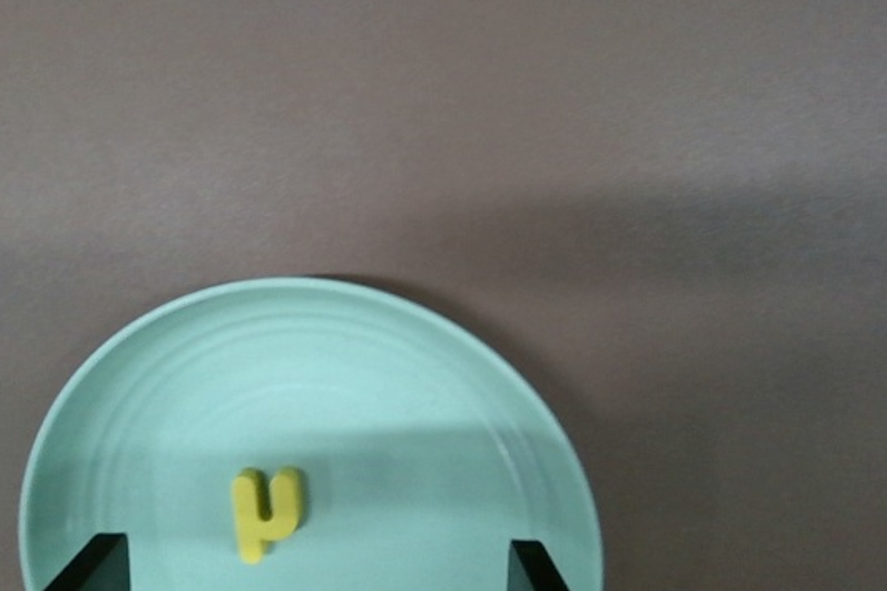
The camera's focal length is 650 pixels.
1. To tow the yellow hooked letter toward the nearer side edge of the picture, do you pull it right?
no
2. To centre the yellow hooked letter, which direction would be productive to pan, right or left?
left
